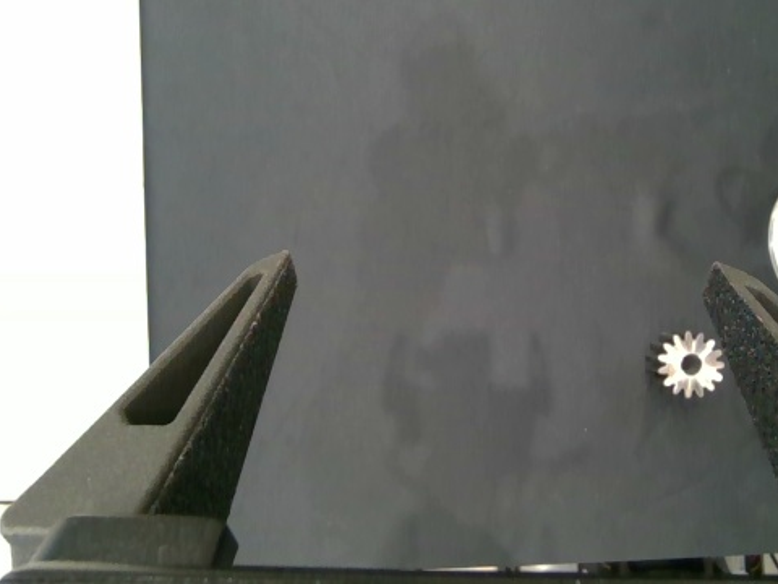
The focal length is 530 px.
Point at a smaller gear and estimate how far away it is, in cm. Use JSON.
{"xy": [686, 356], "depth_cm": 41.5}
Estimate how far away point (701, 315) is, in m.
0.432
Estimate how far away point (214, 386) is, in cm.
8.2
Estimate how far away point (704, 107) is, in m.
0.442
